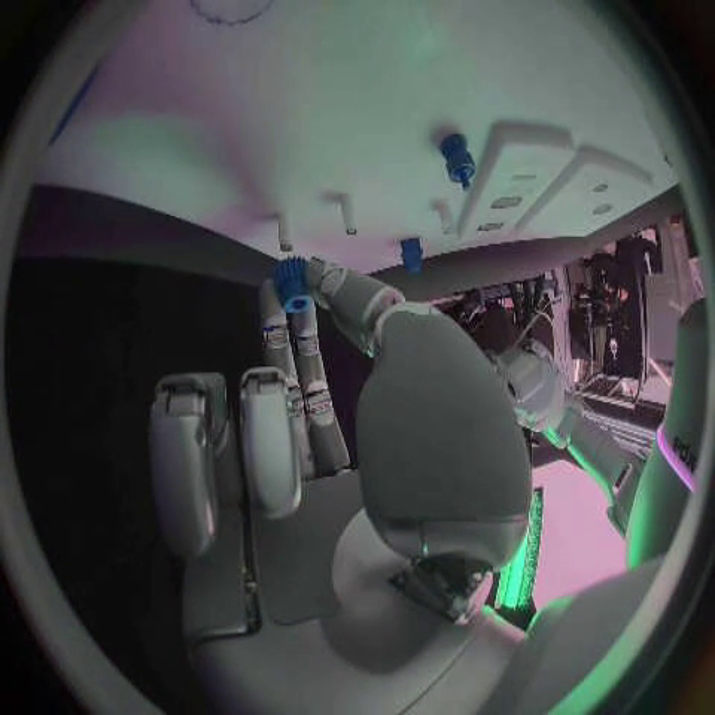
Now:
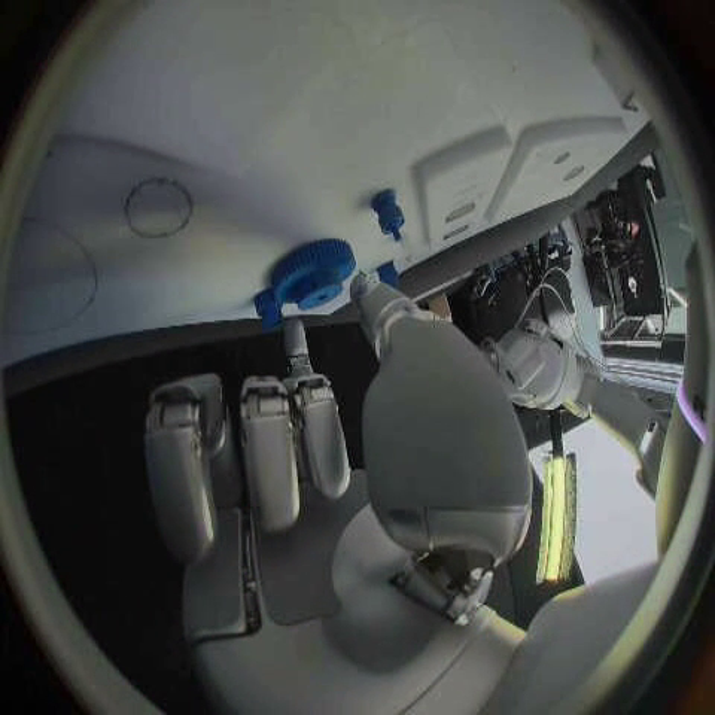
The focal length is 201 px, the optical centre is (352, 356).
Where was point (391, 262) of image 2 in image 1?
[417, 239]
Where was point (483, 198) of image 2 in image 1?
[531, 196]
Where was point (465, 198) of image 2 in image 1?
[518, 188]
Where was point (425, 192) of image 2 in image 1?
[493, 158]
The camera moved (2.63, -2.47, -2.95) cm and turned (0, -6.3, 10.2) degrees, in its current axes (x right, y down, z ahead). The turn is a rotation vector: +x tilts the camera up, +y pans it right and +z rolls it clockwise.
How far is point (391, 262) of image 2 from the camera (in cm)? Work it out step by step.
Match in image 1: (417, 239)
Lens distortion: too large to triangulate
Depth: about 19.8 cm
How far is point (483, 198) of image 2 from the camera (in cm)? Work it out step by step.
Match in image 1: (531, 196)
Lens distortion: too large to triangulate
Depth: about 11.3 cm
